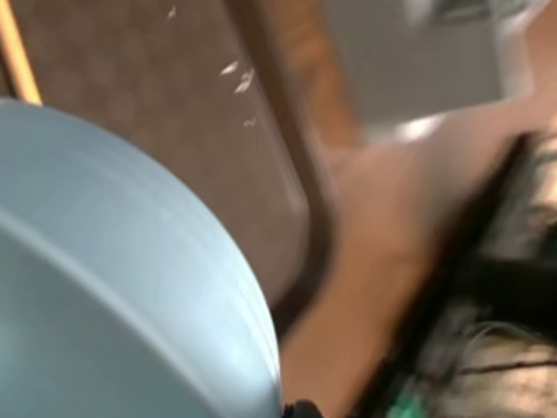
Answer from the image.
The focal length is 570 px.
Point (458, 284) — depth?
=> 44.8 cm
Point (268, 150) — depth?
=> 29.6 cm
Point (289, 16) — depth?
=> 30.5 cm
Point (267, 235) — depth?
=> 29.7 cm
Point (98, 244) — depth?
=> 7.4 cm
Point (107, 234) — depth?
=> 7.7 cm
